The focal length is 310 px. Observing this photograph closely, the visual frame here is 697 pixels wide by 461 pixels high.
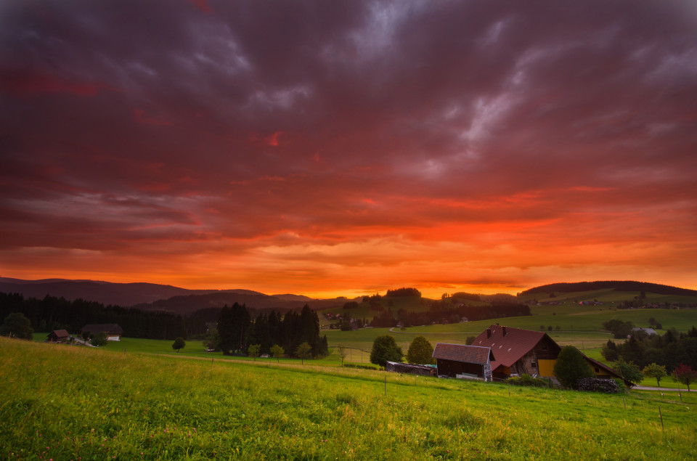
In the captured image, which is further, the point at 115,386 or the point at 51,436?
the point at 115,386

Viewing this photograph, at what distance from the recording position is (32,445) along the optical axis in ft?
20.5

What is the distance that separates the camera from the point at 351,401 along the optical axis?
12531 mm

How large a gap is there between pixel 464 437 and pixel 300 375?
21.6m

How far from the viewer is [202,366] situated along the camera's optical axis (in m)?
19.1

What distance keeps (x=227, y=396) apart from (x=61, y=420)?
5163 millimetres

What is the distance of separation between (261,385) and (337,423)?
22.3 ft

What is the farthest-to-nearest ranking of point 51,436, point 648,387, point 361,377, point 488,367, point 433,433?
point 648,387 > point 488,367 > point 361,377 > point 433,433 > point 51,436

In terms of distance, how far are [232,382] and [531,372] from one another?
186 feet

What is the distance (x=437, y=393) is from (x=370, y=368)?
138ft

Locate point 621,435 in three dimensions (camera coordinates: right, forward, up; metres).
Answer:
(10.75, 12.09, -8.10)

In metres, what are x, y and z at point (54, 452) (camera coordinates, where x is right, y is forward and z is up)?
(-5.85, 6.11, -4.43)

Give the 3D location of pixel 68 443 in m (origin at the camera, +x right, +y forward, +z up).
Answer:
(-5.93, 6.50, -4.51)

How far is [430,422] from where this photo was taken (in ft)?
35.4

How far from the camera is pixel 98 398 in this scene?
9.77 meters

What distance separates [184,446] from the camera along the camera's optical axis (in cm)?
721

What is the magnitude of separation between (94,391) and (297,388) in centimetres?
777

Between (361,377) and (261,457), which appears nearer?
(261,457)

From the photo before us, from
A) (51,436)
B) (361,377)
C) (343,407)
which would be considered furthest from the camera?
(361,377)

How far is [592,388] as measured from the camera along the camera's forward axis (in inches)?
1555

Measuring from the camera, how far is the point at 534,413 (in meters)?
17.1

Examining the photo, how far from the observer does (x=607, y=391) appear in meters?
38.6

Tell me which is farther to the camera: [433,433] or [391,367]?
[391,367]
